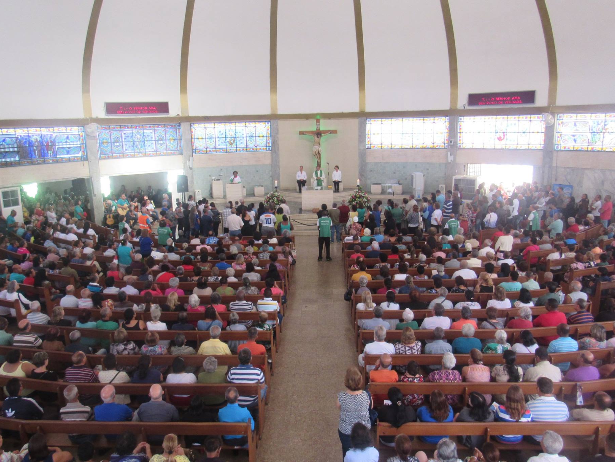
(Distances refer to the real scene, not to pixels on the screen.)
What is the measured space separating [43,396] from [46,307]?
4.00m

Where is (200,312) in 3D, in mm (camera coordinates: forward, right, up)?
(7787, -1683, -1280)

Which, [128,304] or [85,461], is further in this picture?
[128,304]

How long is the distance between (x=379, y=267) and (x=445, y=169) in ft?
39.2

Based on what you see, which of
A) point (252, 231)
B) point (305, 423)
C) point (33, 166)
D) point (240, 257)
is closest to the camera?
point (305, 423)

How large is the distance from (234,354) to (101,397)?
1708 millimetres

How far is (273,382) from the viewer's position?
24.0 ft

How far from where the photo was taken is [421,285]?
9012mm

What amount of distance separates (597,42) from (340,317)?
13.4m

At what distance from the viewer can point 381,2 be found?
18538 mm

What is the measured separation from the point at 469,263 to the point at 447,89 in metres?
11.8

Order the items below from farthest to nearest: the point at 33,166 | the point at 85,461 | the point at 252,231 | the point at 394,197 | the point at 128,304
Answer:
the point at 394,197 > the point at 33,166 > the point at 252,231 > the point at 128,304 > the point at 85,461

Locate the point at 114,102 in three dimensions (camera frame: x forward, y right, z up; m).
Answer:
(19.04, -7.49, 4.97)

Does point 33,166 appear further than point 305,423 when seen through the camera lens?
Yes

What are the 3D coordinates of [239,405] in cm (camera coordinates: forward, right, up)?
(560, -77, -198)

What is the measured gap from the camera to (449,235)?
13230 mm

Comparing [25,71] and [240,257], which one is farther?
[25,71]

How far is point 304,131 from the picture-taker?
69.6 feet

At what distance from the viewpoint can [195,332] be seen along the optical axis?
711 centimetres

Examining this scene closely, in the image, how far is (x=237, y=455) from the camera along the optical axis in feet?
18.6

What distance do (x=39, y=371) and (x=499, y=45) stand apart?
59.3 feet

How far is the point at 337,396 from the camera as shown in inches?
263

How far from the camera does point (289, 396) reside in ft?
22.7
